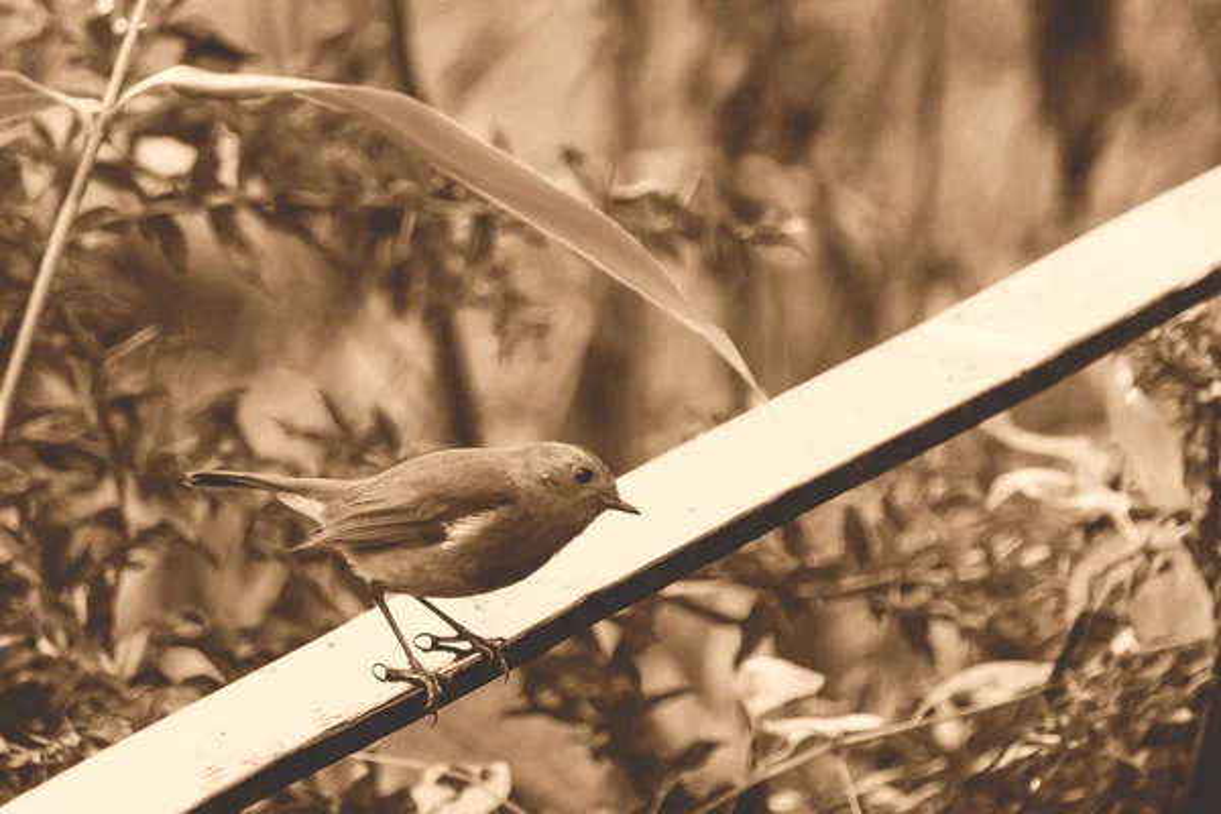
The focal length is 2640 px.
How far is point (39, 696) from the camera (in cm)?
100.0
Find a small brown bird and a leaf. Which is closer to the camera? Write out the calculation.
Small brown bird: pixel (448, 528), depth: about 81.8 cm
Leaf: pixel (485, 182), depth: about 65.7 cm
Comparison: 65.7 < 81.8
Closer to the camera: leaf
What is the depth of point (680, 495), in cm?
82.1
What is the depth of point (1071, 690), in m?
0.98
